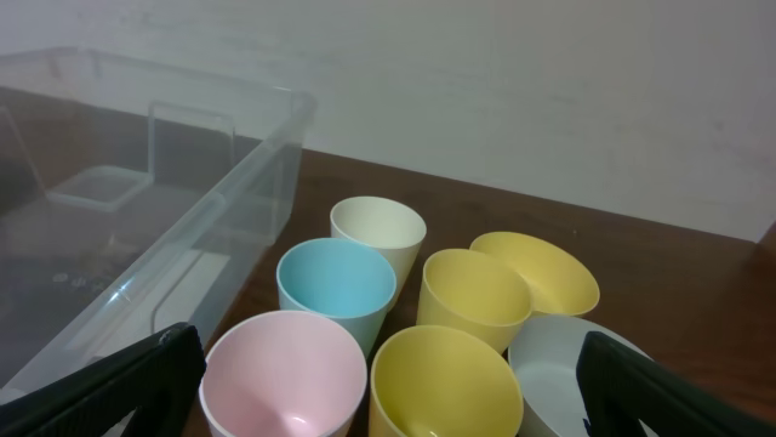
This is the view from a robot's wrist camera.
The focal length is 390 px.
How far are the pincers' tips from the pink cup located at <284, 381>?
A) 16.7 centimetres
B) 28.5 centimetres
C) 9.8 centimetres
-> A
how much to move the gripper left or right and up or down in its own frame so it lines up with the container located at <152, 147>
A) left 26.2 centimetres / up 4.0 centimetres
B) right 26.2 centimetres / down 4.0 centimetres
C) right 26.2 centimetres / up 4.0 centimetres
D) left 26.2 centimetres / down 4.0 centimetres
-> D
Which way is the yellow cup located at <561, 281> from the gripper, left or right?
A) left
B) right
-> B
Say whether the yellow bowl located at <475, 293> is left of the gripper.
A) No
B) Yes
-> A
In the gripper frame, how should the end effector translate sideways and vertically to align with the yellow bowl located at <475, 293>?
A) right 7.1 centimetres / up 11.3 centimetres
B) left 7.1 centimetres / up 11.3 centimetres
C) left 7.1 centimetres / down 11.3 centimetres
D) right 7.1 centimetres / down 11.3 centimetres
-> D
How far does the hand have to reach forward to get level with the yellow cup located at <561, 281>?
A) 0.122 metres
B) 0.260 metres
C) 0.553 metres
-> B
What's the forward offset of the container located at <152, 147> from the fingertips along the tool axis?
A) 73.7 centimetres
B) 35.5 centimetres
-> B
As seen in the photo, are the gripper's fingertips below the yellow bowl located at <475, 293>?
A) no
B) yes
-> B
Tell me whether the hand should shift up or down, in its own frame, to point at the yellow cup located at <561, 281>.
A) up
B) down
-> B
